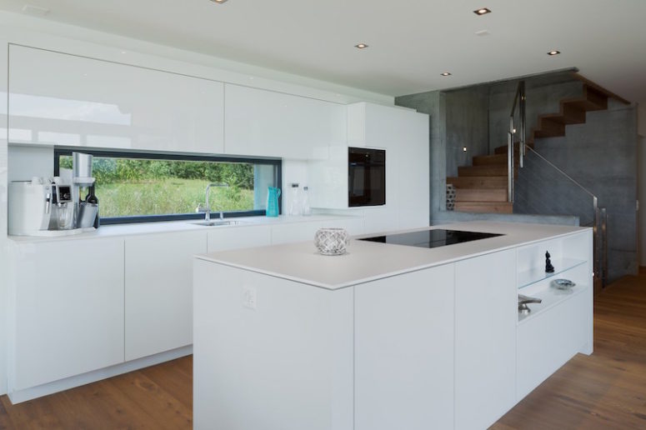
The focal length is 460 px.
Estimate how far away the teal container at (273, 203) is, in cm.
451.6
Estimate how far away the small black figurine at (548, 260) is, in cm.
307.8
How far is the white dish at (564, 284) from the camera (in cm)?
322.3
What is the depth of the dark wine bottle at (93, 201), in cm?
317.0
